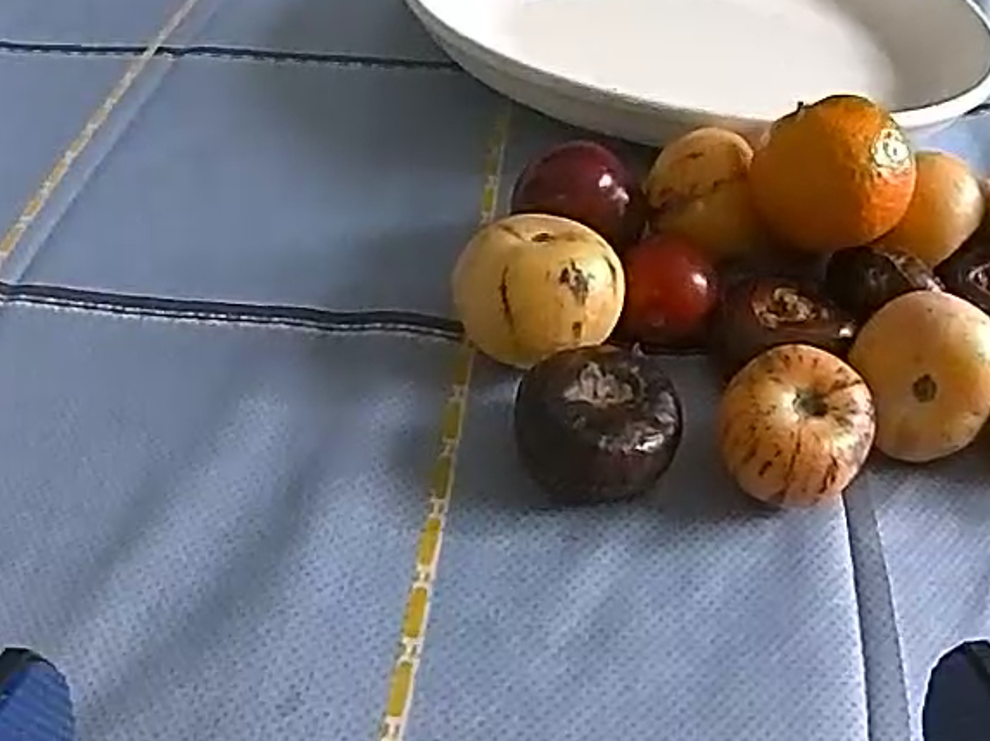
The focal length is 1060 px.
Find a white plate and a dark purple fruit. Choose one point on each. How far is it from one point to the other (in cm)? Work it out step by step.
White plate: at (645, 18), depth: about 46.3 cm
Dark purple fruit: at (596, 415), depth: about 25.0 cm
Offset across the image: about 17.3 cm
Depth offset = 46.3 - 25.0 = 21.3 cm
Straight-line distance = sqrt(offset across the image^2 + depth offset^2) = sqrt(17.3^2 + 21.3^2) = 27.4 cm
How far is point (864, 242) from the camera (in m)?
0.286
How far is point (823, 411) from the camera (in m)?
0.247
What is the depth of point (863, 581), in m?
0.241
